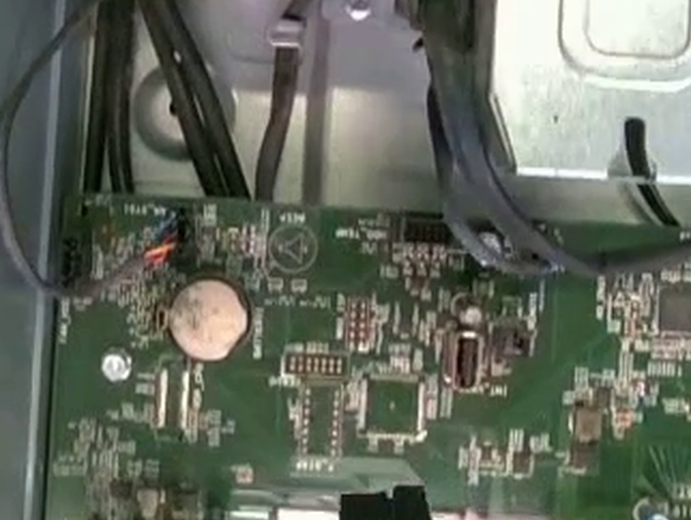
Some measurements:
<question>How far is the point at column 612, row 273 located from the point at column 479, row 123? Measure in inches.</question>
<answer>3.1</answer>
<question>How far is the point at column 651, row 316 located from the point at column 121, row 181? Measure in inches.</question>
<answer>5.7</answer>
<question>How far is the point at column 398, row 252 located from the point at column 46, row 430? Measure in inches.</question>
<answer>4.1</answer>
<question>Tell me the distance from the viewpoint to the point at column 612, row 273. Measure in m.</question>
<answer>0.211</answer>
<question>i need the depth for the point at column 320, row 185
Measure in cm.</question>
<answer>23.5</answer>
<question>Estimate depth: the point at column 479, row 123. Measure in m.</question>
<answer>0.151</answer>
